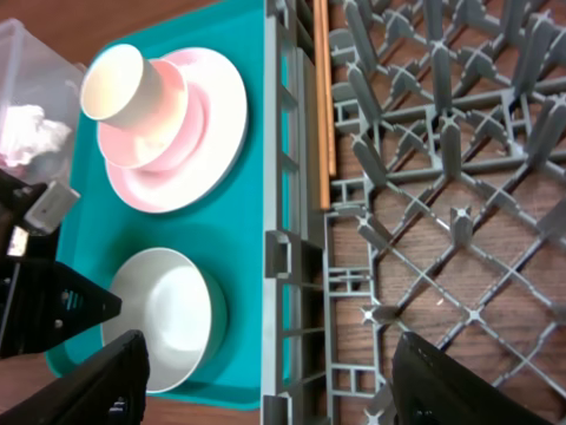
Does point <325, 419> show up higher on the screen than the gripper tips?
No.
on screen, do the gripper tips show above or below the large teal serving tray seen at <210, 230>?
Below.
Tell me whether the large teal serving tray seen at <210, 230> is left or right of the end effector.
Left.
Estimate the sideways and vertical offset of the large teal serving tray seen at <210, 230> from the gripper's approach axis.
Left 0.06 metres, then down 0.11 metres.
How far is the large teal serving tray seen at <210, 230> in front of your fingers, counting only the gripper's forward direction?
About 0.27 metres.
